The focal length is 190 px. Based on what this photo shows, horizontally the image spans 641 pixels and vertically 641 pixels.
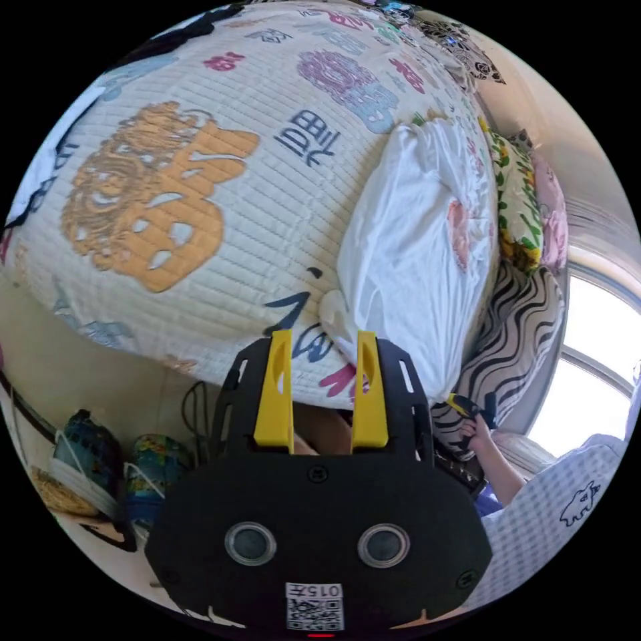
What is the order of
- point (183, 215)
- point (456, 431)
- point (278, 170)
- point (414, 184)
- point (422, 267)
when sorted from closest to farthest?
point (183, 215), point (278, 170), point (414, 184), point (422, 267), point (456, 431)

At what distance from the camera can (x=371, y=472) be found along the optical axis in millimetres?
46

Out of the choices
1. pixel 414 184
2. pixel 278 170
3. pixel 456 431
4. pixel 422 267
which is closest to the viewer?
pixel 278 170

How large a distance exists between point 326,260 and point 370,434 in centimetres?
19.2

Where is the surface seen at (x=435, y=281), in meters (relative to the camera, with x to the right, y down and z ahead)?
(0.235, -0.097, 0.345)

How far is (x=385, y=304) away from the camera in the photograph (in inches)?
11.12

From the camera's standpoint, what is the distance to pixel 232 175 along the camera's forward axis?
13.1cm

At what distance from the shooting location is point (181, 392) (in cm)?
61.6

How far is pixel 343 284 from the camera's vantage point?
0.752ft

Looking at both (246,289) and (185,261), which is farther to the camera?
(246,289)

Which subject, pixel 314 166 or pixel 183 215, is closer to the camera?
pixel 183 215

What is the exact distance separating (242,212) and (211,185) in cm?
4.2

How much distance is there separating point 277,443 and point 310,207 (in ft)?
0.697

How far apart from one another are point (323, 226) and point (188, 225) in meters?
0.142

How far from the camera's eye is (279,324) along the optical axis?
204mm

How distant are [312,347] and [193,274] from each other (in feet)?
0.521

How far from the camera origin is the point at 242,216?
0.497 feet

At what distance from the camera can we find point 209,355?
0.178 m

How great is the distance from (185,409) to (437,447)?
3.689 feet

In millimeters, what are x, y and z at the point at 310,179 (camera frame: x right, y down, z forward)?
(-14, -165, 170)

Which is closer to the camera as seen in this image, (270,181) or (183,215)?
(183,215)

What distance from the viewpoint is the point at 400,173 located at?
0.716 ft

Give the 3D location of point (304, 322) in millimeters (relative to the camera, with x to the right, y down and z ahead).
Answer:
(-22, -7, 221)
